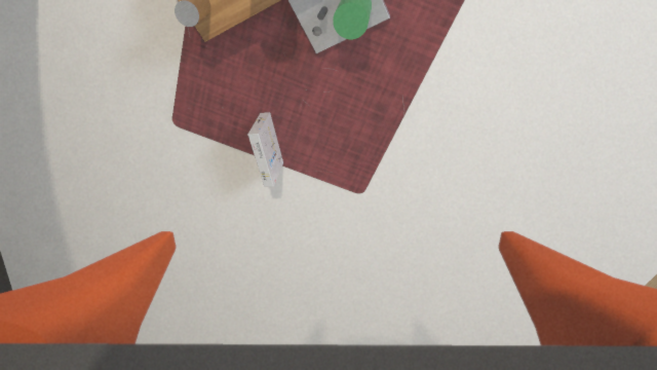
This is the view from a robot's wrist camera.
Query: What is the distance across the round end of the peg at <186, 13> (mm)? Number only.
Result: 23
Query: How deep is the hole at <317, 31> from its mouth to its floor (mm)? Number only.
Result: 9
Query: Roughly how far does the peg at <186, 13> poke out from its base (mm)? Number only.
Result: 31
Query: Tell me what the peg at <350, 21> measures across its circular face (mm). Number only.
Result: 32
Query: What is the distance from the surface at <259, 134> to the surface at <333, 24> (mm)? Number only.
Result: 140
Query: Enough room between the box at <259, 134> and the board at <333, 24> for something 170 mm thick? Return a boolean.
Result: false
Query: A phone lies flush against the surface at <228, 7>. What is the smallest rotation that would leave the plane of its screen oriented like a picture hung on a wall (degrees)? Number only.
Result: 90
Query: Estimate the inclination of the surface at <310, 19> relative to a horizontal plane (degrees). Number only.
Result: 0
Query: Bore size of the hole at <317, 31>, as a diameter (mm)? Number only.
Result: 10
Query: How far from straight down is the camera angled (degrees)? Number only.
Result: 37
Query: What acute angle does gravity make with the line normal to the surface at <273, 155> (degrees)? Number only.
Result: 90
